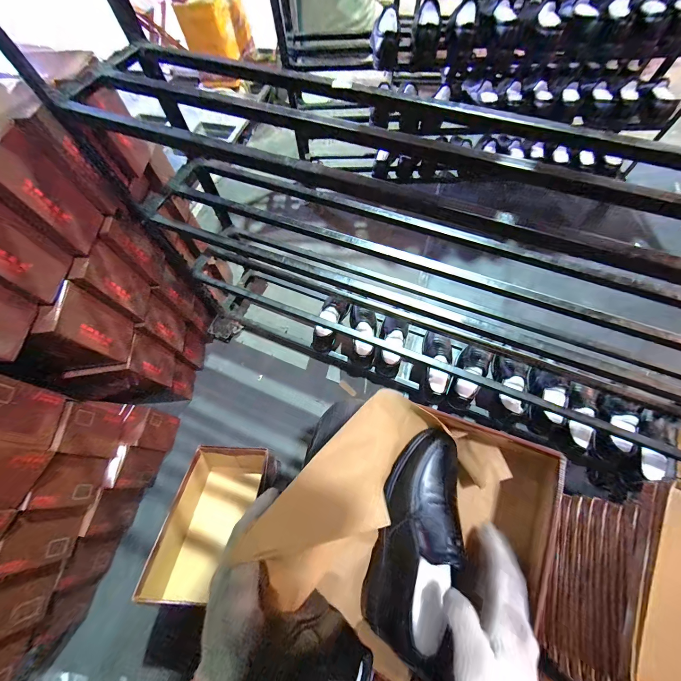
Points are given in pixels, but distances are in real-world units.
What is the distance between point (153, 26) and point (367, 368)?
241.2 cm

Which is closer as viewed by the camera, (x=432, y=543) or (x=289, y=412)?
(x=432, y=543)

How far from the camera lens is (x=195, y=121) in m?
1.575

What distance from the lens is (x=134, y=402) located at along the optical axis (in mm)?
943

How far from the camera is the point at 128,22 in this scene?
52.7 cm

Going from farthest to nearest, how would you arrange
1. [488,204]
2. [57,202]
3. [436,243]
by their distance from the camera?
1. [488,204]
2. [436,243]
3. [57,202]

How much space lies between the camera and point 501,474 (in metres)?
0.399

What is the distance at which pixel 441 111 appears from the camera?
4.162 feet

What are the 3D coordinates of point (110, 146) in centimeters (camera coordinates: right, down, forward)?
(-49.3, -41.6, 62.2)

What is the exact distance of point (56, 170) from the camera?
0.534m

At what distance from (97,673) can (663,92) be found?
8.968 feet

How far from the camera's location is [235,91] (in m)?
1.838

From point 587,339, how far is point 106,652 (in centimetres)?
183.1

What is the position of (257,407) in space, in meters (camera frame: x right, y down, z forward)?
(-0.328, 0.264, 1.148)

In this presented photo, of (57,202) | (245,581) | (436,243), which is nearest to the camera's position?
(245,581)

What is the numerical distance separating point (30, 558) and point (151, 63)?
1.089 metres

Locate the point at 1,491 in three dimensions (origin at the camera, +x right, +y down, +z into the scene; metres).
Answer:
(-0.655, 0.293, 0.561)

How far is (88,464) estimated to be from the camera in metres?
0.765

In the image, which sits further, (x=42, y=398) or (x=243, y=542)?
(x=42, y=398)

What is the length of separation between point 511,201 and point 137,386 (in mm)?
1935

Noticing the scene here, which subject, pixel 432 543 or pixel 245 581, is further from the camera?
pixel 432 543

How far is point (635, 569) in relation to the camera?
53.4 cm

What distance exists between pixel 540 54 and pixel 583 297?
3.161ft
